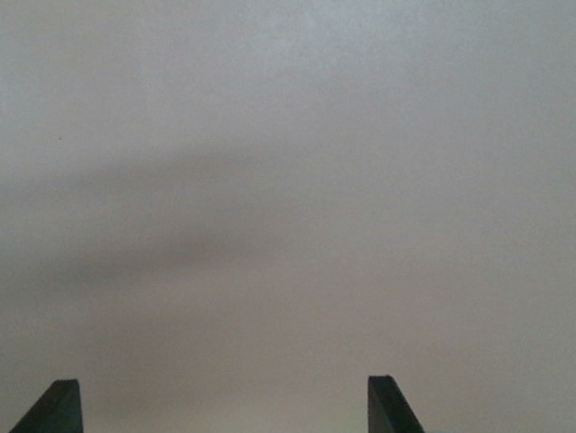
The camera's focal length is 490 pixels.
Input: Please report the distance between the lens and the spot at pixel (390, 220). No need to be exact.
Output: 0.62 m
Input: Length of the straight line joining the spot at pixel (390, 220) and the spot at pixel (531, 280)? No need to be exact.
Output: 0.21 m
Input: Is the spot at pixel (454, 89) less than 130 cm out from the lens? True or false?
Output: true
